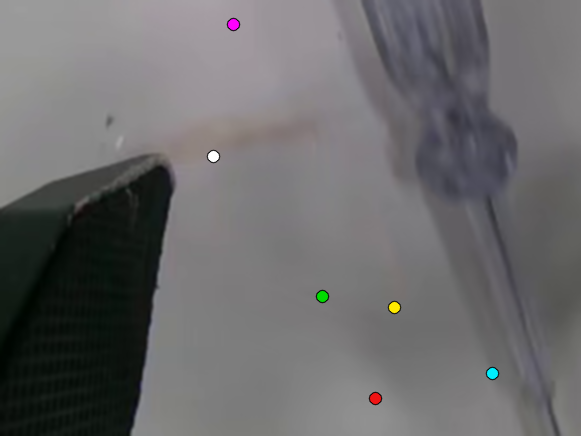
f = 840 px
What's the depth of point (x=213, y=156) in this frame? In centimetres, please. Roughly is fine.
11cm
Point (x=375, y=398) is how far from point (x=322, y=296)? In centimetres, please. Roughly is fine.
2cm
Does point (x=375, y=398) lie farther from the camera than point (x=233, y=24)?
Yep
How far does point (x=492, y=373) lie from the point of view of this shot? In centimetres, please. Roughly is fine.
12cm
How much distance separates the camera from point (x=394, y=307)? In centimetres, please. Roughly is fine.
12cm
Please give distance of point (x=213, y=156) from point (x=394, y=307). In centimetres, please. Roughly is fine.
3cm
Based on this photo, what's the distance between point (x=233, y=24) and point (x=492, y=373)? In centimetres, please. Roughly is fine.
6cm
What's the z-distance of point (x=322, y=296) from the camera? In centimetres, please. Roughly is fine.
12cm
